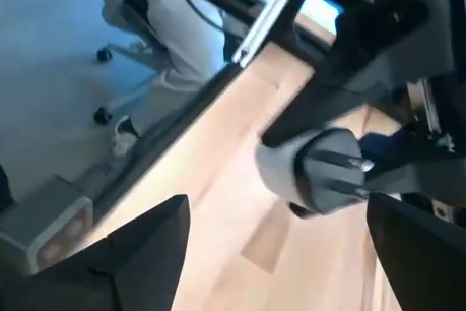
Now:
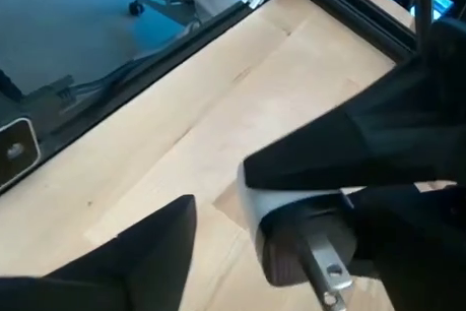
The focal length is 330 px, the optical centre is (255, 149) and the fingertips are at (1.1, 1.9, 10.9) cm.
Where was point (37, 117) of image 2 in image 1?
[89, 193]
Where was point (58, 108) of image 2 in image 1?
[102, 180]
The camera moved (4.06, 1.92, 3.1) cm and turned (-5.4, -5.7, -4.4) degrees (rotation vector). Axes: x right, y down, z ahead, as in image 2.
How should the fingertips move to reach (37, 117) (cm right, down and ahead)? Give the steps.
In image 1: (89, 193)
Lens distortion: small
With the camera's turn undone = (89, 193) rotated by (5.4, 5.7, 4.4) degrees = (128, 149)
Parallax in x = 128 - 37 = 91 px
Pixels from centre = 128 - 255 = -127 px
Depth = (focal length · move right - pixels from centre · move ahead) / parallax = (330 · 4.06 - (-127) · 3.1) / 91 = (1339.8 - (-393.7)) / 91 = 1733.5 / 91 = 19.0 cm
Right of the camera ≈ -12.7 cm
Down from the camera ≈ -1.9 cm
From the fingertips = (right, down, depth) - fingertips = (-12.7, -1.9, 19.0) - (1.1, 1.9, 10.9) = (-13.8, -3.8, 8.1) cm
Between the fingers? no
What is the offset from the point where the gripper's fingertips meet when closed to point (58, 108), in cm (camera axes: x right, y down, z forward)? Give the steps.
In image 1: (102, 180)
Lens distortion: small
With the camera's turn undone = (102, 180) rotated by (5.4, 5.7, 4.4) degrees = (140, 138)
Parallax in x = 140 - 58 = 82 px
Pixels from centre = 140 - 255 = -115 px
Depth = (focal length · move right - pixels from centre · move ahead) / parallax = (330 · 4.06 - (-115) · 3.1) / 82 = (1339.8 - (-356.5)) / 82 = 1696.3 / 82 = 20.7 cm
Right of the camera = (x - centre x) · depth / focal length = (58 - 255) · 20.7 / 330 = -12.4 cm
Down from the camera = (y - centre y) · depth / focal length = (108 - 149) · 20.7 / 330 = -2.6 cm
From the fingertips = (right, down, depth) - fingertips = (-12.4, -2.6, 20.7) - (1.1, 1.9, 10.9) = (-13.5, -4.5, 9.8) cm
Between the fingers? no
